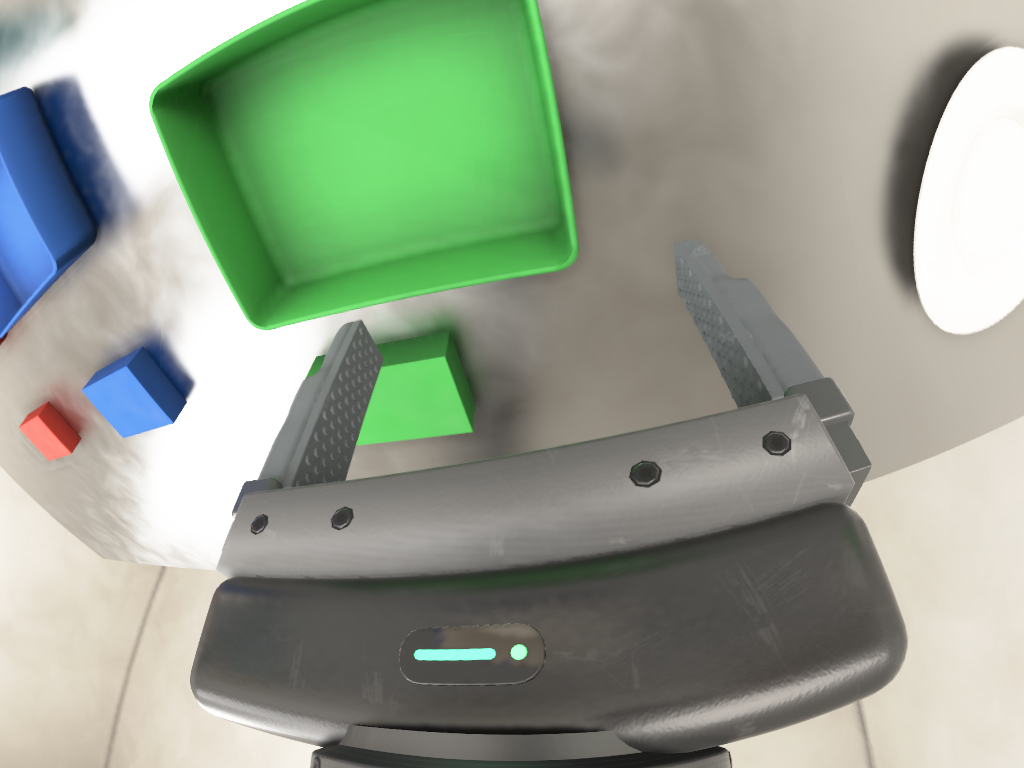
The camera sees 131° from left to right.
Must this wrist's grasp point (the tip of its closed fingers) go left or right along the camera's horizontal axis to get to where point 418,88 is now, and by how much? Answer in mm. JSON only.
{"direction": "left", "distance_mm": 42}

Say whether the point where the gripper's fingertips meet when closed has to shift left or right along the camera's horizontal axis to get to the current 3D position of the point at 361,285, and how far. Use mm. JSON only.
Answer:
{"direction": "left", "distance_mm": 73}

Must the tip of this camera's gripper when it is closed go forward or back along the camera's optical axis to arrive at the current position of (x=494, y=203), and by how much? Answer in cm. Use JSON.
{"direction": "forward", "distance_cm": 4.8}

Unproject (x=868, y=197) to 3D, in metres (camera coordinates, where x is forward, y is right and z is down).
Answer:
(0.184, 0.204, -0.106)

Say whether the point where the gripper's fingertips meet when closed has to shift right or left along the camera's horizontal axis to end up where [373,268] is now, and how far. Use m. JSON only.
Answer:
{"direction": "left", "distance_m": 0.072}

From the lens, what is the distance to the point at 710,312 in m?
0.113

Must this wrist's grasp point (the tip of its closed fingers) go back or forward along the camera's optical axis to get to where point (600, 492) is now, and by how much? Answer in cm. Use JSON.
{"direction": "back", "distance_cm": 9.0}

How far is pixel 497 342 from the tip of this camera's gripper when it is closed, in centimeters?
10.6

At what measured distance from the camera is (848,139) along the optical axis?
0.164 m

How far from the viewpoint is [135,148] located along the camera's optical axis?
0.534 feet

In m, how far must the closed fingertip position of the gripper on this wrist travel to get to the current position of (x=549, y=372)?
0.124

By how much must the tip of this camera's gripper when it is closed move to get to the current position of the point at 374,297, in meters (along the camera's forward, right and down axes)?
(0.036, -0.062, -0.010)

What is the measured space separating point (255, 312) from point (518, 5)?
185 mm

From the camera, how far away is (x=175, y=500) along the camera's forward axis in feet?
1.307

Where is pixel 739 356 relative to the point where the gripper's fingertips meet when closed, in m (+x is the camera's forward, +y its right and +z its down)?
(-0.056, 0.052, 0.022)

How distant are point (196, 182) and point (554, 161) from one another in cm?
16.1

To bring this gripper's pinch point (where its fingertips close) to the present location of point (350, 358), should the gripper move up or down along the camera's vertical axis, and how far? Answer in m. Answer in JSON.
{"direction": "down", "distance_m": 0.020}

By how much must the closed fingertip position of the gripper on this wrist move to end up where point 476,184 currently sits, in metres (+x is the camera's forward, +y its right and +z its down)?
(0.041, -0.018, -0.064)

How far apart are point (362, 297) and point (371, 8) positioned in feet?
0.430

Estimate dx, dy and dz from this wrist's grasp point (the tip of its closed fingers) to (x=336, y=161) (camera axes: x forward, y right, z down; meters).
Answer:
(0.030, -0.084, -0.077)
